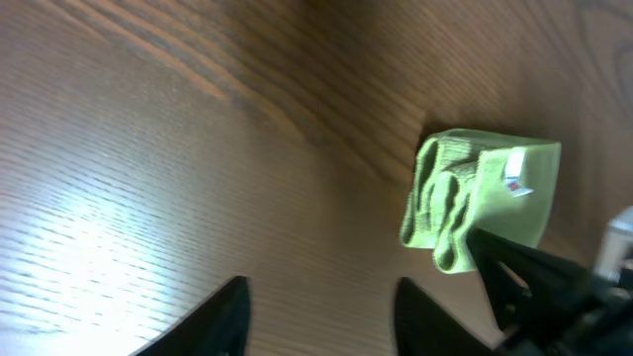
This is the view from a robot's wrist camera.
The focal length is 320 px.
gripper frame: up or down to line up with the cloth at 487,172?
down
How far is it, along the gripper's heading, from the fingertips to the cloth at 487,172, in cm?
16.3
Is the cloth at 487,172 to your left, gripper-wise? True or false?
False
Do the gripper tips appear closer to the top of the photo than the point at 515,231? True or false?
False
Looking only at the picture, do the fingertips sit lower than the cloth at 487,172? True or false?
True
